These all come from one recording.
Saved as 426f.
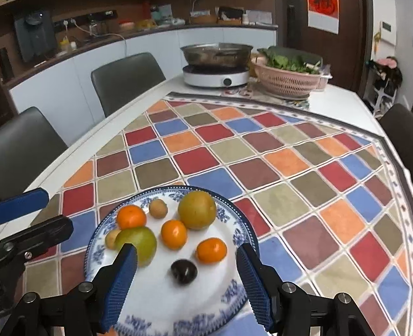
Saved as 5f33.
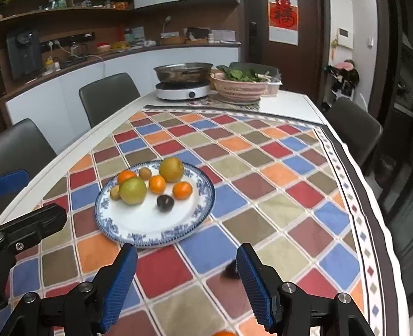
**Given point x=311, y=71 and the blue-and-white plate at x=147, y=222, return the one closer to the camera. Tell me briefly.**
The nearer one is the blue-and-white plate at x=147, y=222.

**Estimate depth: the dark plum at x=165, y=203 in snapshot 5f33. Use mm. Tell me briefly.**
Maybe 320 millimetres.

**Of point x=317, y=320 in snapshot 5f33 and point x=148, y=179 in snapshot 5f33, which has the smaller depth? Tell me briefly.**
Looks like point x=317, y=320 in snapshot 5f33.

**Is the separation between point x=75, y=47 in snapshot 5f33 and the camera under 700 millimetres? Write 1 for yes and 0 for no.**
0

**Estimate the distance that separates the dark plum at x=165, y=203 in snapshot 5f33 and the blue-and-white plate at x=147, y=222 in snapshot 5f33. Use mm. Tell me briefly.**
I get 43 millimetres.

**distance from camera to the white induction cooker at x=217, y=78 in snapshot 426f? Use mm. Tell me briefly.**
Maybe 625 millimetres.

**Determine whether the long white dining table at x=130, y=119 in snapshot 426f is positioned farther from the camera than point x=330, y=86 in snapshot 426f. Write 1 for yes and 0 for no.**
0

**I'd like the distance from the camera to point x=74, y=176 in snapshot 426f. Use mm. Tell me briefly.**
The depth is 357 millimetres.

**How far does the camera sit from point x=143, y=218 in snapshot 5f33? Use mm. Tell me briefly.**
Estimated at 318 millimetres.

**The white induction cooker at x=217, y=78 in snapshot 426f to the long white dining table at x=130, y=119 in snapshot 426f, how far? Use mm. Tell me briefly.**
Just about 305 millimetres.

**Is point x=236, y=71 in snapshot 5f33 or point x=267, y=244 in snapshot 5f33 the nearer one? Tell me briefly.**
That's point x=267, y=244 in snapshot 5f33.

